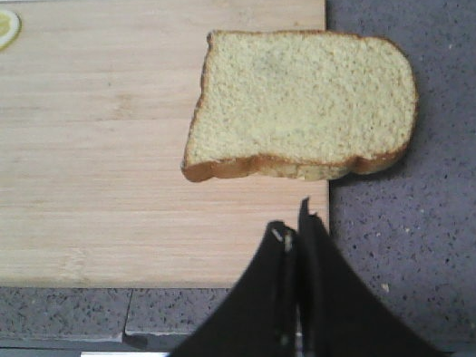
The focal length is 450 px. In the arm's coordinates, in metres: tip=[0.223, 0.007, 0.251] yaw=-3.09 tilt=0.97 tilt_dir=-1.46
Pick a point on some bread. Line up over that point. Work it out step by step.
Bread: at (311, 105)
Spot straight below the gripper: (323, 346)
Gap right in the image ≈ 0.002 m
Gap up in the image ≈ 0.132 m
Image right, in the arm's axes = (cos(yaw), sin(yaw)) = (cos(-3.09), sin(-3.09)) = (-0.999, -0.052)
Image up, in the arm's axes = (-sin(yaw), cos(yaw)) = (0.052, -0.999)
Move = gap right · image right + gap up · image up = 0.002 · (-0.999, -0.052) + 0.132 · (0.052, -0.999) = (0.005, -0.132) m
New position = tip + move = (0.223, 0.007) + (0.005, -0.132) = (0.228, -0.125) m
Distance to move = √(0.005² + (-0.132)²) = 0.132 m
Already lined up (within 0.02 m)? 0.132 ≥ 0.02, so no
